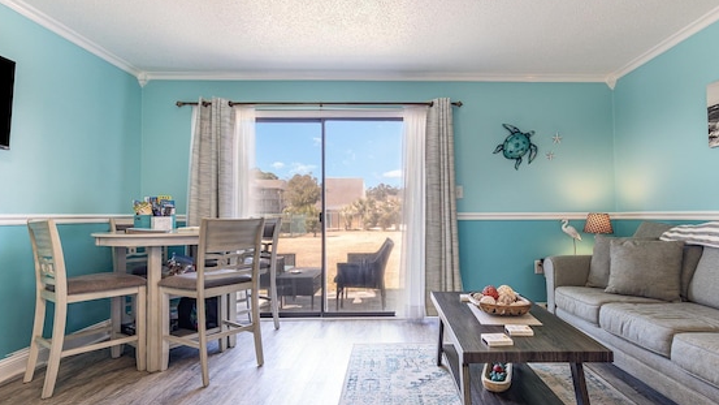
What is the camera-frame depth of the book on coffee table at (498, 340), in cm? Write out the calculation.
Edge pixels: (481, 340), (512, 339)
True span across the view ≈ 12.3 cm
Apparent span = √((512 − 481)² + (340 − 339)²) = 31 px
Focal length ≈ 360 px
Distance from the camera = focal length × true span ÷ apparent span = 360 × 12.3 ÷ 31 = 142.8 cm
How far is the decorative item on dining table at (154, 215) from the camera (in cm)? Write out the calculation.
Edge pixels: (134, 213), (175, 213)
True span across the view ≈ 28.9 cm
Apparent span = 175 − 134 = 41 px
Distance from the camera = focal length × true span ÷ apparent span = 360 × 28.9 ÷ 41 = 253.8 cm
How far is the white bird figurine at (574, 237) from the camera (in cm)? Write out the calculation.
Edge pixels: (561, 221), (577, 253)
True span across the view ≈ 35.0 cm
Apparent span = √((577 − 561)² + (253 − 221)²) = 36 px
Distance from the camera = focal length × true span ÷ apparent span = 360 × 35.0 ÷ 36 = 350.0 cm
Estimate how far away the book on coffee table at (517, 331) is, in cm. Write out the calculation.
Edge pixels: (505, 330), (533, 330)
True span across the view ≈ 12.3 cm
Apparent span = 533 − 505 = 28 px
Distance from the camera = focal length × true span ÷ apparent span = 360 × 12.3 ÷ 28 = 158.1 cm
